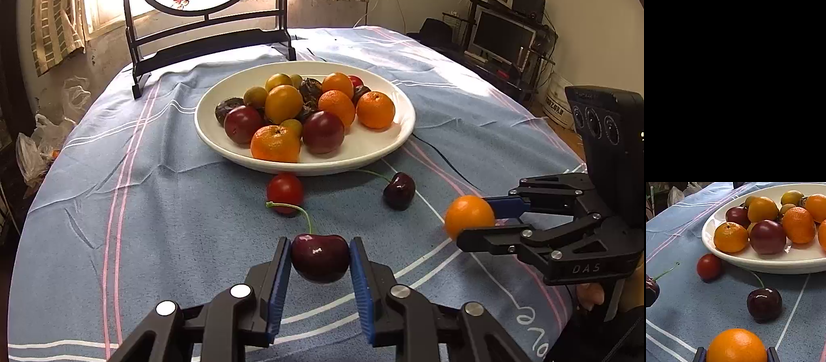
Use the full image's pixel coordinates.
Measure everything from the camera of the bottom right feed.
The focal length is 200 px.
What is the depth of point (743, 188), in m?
0.48
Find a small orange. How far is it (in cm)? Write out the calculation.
Location: (736, 360)
Edges: (706, 361), (767, 361)
Apparent size = 767 - 706 = 61 px
True size ≈ 3.4 cm
Depth = focal length * true size / apparent size = 200 * 3.4 / 61 = 11.1 cm
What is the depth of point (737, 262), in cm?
19.0
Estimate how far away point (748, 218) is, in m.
0.27
